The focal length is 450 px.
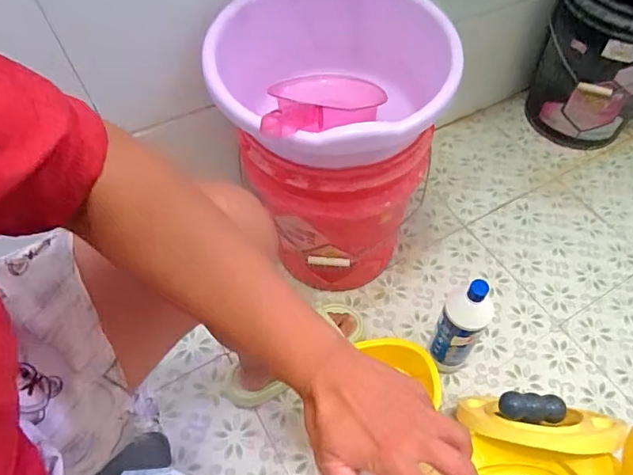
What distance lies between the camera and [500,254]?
0.98 metres

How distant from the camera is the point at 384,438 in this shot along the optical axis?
275 mm

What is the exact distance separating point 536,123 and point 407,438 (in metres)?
1.18

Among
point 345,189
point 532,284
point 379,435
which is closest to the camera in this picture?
point 379,435

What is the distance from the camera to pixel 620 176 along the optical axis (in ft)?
3.60

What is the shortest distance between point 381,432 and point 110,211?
0.22 metres

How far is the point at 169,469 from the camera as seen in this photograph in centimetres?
76.5

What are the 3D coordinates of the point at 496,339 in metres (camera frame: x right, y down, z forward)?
(0.369, 0.208, 0.858)

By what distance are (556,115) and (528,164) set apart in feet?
0.44

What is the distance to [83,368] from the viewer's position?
1.380ft

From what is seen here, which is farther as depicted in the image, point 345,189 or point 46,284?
point 345,189

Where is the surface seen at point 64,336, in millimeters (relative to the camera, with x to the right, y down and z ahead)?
(-216, 89, 412)

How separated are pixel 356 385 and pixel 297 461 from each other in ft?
1.76

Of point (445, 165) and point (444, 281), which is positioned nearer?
point (444, 281)

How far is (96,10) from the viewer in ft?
2.77

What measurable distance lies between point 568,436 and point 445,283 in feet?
1.42

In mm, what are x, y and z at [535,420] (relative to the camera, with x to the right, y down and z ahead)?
(296, 247, 556)

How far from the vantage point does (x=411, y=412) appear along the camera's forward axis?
28.9 centimetres

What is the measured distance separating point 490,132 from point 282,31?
0.70 m

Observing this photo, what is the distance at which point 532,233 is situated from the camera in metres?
1.02

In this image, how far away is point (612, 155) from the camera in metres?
1.14

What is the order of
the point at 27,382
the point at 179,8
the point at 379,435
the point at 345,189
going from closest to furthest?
1. the point at 379,435
2. the point at 27,382
3. the point at 345,189
4. the point at 179,8
